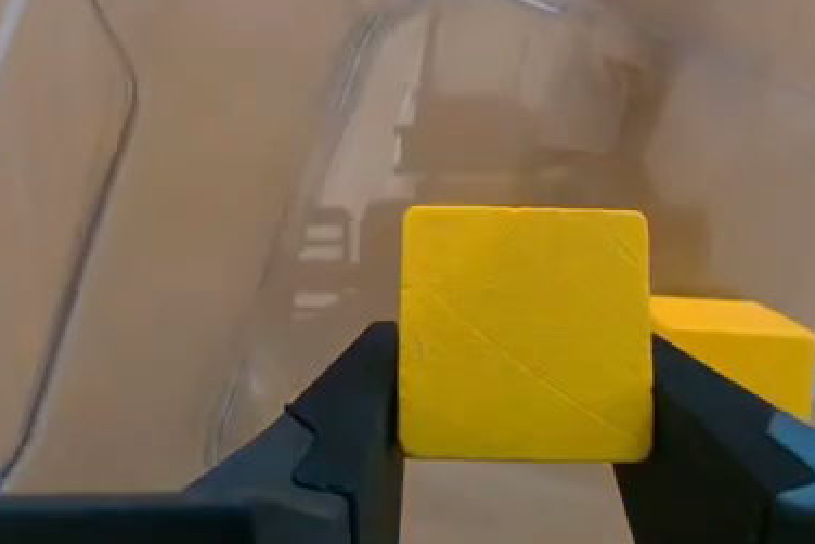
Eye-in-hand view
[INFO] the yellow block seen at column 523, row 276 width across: 3 centimeters
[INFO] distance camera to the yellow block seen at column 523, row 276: 9 centimeters
